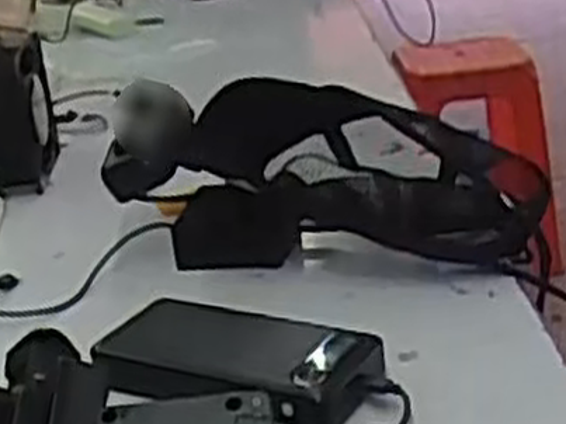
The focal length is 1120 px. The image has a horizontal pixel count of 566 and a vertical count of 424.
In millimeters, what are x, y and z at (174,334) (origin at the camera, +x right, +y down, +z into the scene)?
(-62, 70, 643)

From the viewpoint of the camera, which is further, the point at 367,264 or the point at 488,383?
the point at 367,264

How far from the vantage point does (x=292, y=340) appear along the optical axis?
2.064ft

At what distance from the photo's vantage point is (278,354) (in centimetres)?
61.9

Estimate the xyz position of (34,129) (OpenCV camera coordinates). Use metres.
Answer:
(-0.228, -0.076, 1.031)

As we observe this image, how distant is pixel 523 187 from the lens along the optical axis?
2.587ft

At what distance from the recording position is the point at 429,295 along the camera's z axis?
2.338 feet

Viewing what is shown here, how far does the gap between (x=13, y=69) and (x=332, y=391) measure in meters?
0.56

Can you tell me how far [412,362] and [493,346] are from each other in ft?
0.17

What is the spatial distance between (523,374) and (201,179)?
0.880 feet

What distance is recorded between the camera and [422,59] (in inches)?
87.66

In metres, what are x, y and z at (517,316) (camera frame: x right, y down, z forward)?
(0.142, 0.063, 0.675)

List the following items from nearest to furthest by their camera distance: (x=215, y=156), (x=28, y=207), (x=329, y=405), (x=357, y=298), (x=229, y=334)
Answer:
(x=329, y=405)
(x=229, y=334)
(x=357, y=298)
(x=215, y=156)
(x=28, y=207)

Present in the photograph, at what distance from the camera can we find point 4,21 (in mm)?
1766

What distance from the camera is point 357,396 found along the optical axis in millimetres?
589

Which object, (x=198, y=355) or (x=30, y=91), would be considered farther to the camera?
(x=30, y=91)

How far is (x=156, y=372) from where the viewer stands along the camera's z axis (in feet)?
2.05

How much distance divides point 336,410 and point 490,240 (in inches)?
8.13

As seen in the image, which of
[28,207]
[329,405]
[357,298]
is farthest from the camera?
[28,207]

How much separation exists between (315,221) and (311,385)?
23.2 centimetres

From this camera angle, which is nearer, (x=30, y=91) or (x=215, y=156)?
(x=215, y=156)

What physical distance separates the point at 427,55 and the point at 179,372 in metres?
1.75

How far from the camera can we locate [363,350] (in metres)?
0.60
